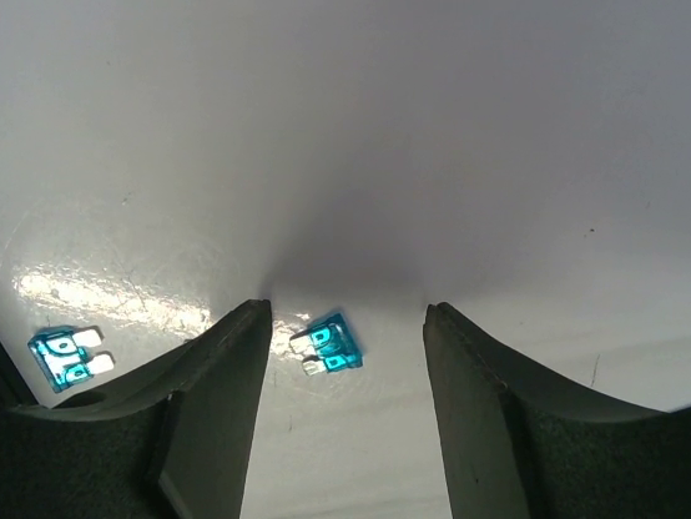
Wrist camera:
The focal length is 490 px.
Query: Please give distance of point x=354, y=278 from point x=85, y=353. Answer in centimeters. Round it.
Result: About 8 cm.
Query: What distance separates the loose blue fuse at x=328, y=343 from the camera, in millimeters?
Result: 156 mm or so.
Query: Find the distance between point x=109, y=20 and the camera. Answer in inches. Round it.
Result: The depth is 5 in.
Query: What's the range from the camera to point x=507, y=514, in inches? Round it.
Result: Somewhere near 3 in.
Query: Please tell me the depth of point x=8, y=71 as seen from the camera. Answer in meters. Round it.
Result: It's roughly 0.12 m from the lens.
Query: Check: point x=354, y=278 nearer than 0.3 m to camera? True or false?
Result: true
